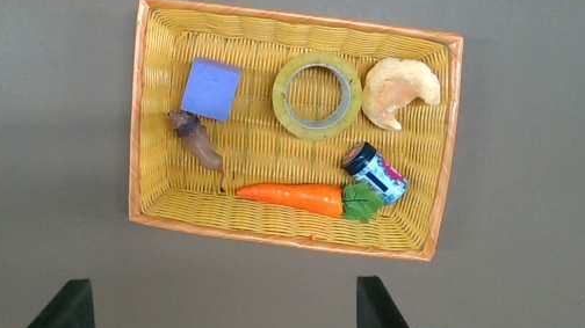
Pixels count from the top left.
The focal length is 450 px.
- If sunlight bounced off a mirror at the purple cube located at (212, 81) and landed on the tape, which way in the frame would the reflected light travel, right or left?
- Right.
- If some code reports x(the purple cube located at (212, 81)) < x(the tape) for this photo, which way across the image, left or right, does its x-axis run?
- Right.
